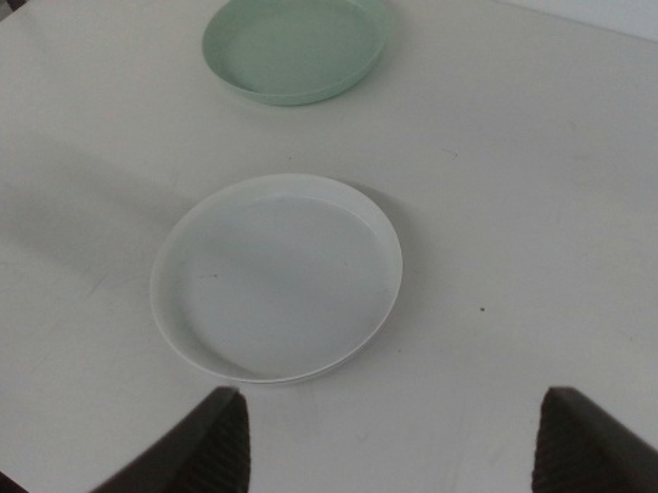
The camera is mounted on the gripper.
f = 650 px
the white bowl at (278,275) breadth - 7 inches
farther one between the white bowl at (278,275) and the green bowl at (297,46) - The green bowl
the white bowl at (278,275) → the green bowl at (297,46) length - 11 inches
